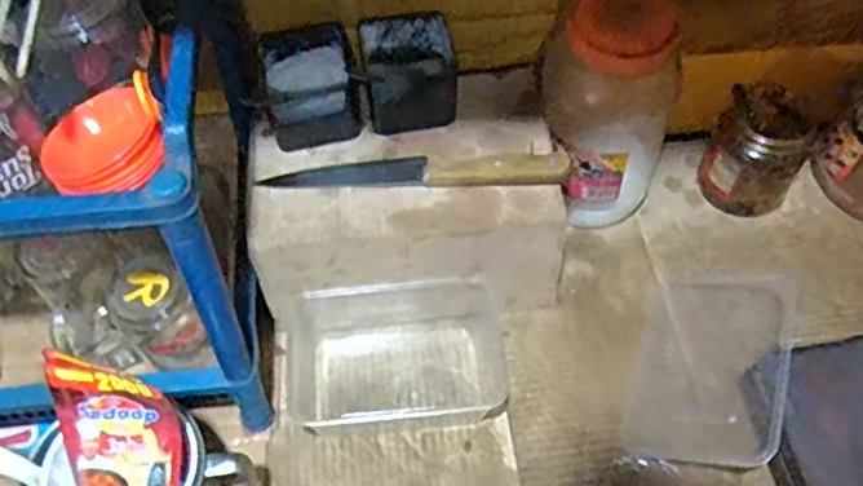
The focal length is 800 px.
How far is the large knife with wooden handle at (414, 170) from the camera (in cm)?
65.8
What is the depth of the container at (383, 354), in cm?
68.3
